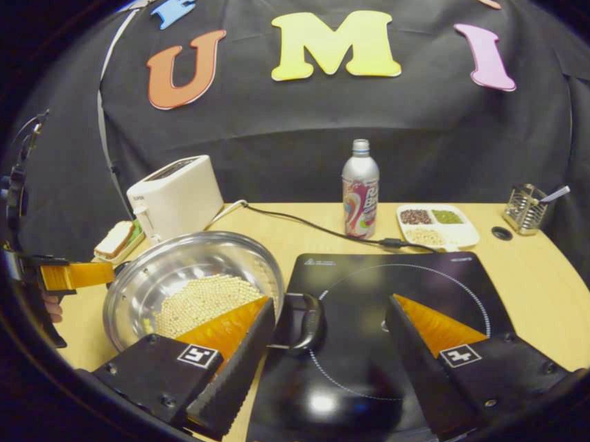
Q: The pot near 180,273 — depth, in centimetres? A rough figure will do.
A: Approximately 29 cm
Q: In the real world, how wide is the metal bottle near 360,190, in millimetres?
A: Approximately 62 mm
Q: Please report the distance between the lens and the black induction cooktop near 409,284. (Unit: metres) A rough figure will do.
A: Approximately 0.26 m
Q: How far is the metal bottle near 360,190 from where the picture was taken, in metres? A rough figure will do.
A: Approximately 0.38 m
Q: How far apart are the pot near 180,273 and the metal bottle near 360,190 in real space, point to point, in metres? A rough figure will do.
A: Approximately 0.35 m
